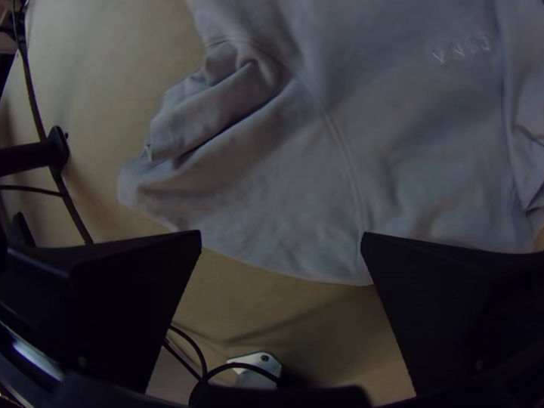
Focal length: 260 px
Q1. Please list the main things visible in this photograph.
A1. A garment, black gripper jaws, cables, a pale surface

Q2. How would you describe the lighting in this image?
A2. The image is dimly lit, with dark areas around its edges.

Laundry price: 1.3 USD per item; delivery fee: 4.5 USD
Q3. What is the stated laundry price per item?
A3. The stated laundry price is 1.3 USD per item.

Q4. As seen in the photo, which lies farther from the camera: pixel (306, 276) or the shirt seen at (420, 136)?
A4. Farther: pixel (306, 276)

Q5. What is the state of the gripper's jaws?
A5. Open

